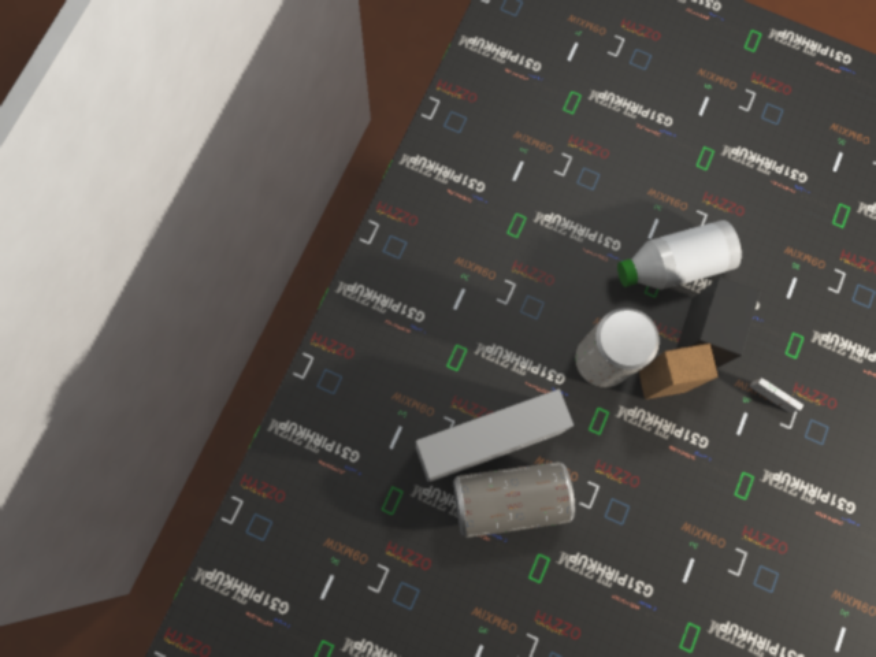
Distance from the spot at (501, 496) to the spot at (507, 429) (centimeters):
7 cm
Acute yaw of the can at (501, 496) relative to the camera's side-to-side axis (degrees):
8 degrees
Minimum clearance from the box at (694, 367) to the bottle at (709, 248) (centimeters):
8 cm
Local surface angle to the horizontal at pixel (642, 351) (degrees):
1 degree
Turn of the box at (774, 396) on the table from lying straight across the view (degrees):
34 degrees
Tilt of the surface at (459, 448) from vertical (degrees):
90 degrees
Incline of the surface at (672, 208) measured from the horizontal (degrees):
0 degrees
